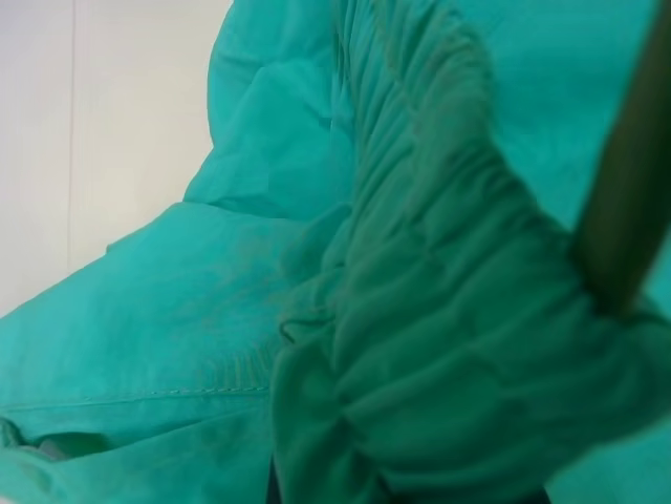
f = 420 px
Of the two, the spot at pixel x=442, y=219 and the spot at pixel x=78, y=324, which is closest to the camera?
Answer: the spot at pixel x=442, y=219
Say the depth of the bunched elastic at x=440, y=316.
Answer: 8.7 cm
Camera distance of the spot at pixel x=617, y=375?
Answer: 7.8 cm
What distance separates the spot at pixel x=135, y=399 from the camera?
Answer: 15.3 cm
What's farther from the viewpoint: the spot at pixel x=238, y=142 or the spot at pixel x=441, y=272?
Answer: the spot at pixel x=238, y=142
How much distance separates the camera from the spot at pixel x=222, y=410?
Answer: 13.9 cm
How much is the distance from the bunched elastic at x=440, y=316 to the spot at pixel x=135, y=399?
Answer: 12.5 cm
